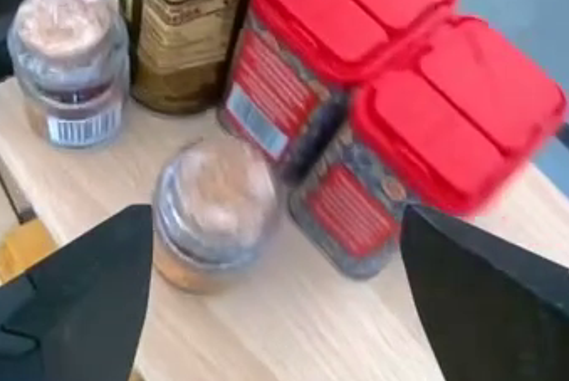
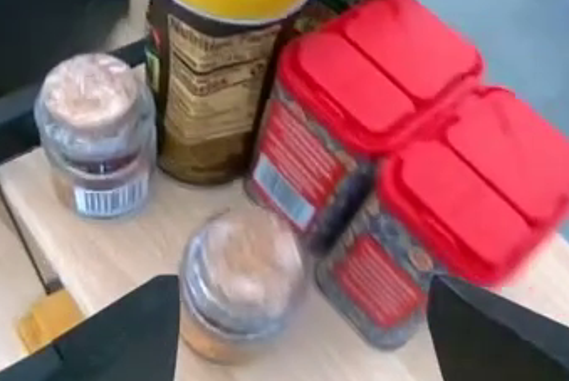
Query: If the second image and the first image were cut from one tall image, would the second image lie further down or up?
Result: up
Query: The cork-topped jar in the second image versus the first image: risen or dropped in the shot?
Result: dropped
